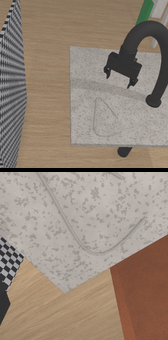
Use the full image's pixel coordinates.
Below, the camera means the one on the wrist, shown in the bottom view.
[request] Pixel x=144, y=217 to pixel x=37, y=207, how far, in cm? Answer in JSON.
[reply] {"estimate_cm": 20.2}
[request] Pixel x=165, y=192 to pixel x=88, y=264, how far, in cm? Answer in JSON.
[reply] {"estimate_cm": 21.3}
[request] Pixel x=117, y=185 to pixel x=93, y=196, how far, in cm? Answer in JSON.
[reply] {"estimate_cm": 4.6}
[request] Estimate how far from the lens pixel x=37, y=207 is. (Unit: cm) Answer in JSON.
[reply] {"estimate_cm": 33.7}
